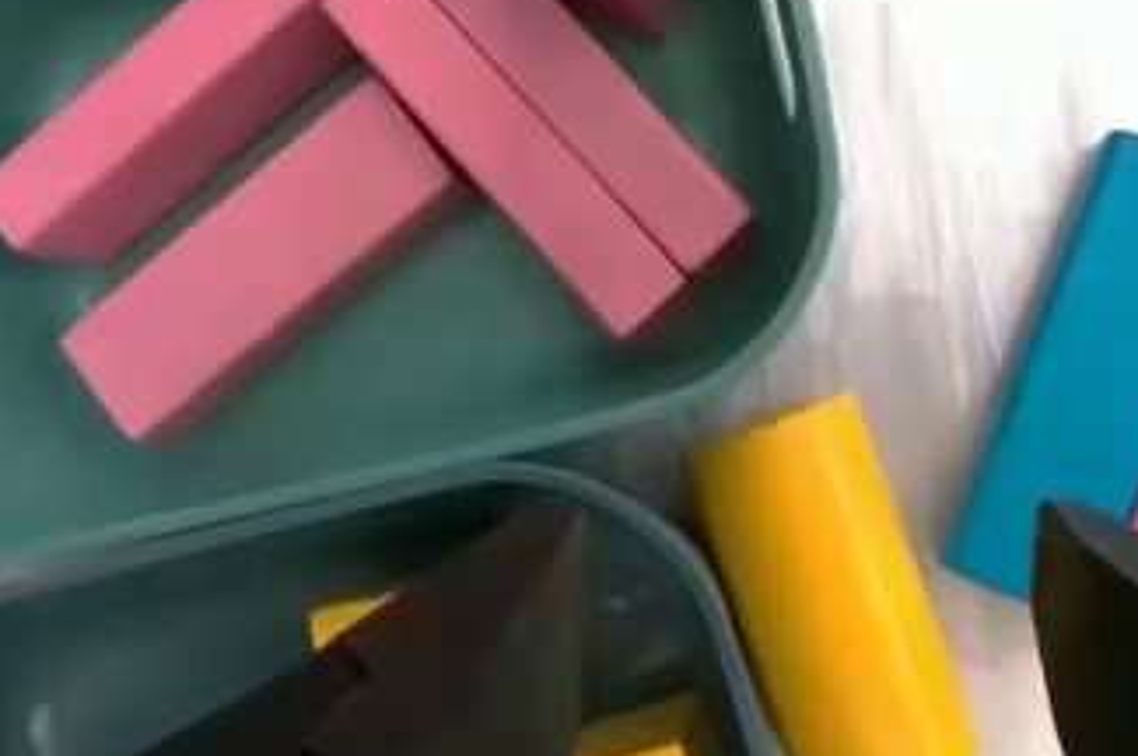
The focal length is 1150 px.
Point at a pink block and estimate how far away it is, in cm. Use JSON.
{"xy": [243, 50], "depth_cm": 18.4}
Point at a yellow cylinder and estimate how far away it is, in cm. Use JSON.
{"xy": [796, 495], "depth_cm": 17.1}
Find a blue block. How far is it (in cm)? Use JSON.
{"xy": [1136, 281], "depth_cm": 17.9}
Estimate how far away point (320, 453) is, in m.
0.20
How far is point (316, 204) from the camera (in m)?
0.19
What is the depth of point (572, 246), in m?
0.18
